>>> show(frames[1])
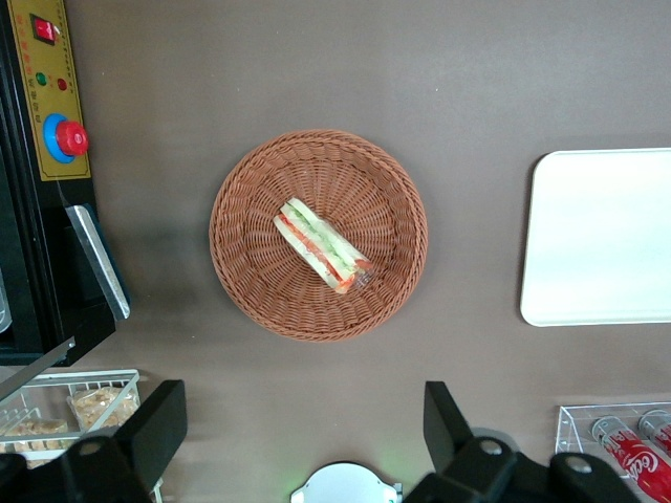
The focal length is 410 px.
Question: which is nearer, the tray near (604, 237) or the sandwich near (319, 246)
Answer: sandwich

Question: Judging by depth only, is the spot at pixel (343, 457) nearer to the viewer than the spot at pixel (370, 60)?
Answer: No.

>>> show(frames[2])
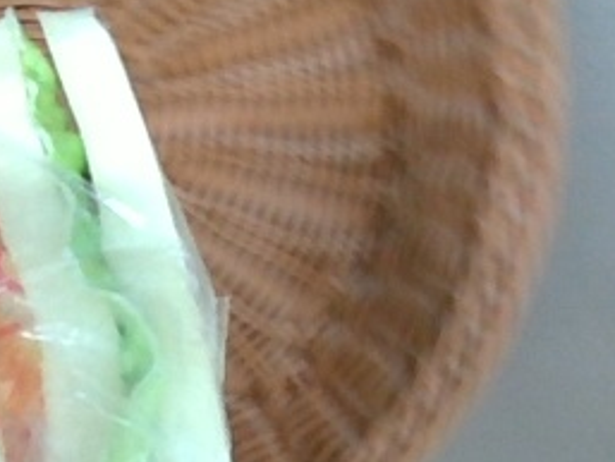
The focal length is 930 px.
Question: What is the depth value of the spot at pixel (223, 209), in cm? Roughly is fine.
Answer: 30

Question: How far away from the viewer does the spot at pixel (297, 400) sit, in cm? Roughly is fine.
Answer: 30

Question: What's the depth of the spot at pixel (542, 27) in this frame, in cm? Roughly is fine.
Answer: 25

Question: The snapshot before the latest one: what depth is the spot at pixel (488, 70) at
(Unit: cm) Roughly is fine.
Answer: 54

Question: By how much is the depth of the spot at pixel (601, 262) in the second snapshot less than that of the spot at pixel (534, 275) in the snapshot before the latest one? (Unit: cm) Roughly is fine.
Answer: 29

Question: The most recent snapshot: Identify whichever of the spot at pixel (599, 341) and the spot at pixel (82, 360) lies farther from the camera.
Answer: spot at pixel (599, 341)

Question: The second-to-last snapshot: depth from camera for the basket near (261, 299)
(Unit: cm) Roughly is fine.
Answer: 59

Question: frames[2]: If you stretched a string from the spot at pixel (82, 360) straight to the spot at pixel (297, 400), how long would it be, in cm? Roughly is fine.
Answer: 17

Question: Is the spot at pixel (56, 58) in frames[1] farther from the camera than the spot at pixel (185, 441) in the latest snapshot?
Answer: Yes.

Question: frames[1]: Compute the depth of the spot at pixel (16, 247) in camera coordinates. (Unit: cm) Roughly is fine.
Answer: 44

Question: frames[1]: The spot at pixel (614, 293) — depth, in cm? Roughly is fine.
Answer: 62

